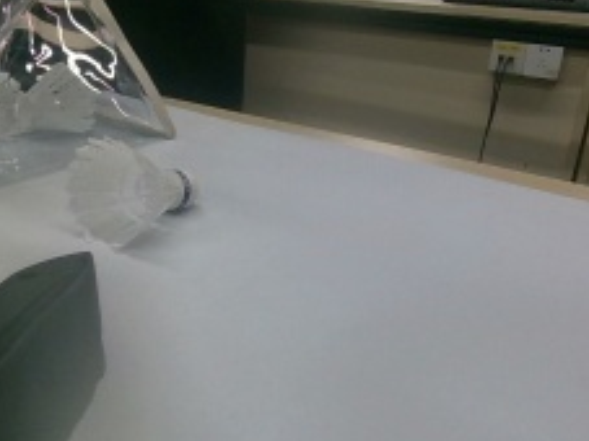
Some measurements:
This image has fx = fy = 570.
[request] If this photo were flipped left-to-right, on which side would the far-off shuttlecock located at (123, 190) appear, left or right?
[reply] Right
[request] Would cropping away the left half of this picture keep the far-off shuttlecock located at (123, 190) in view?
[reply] No
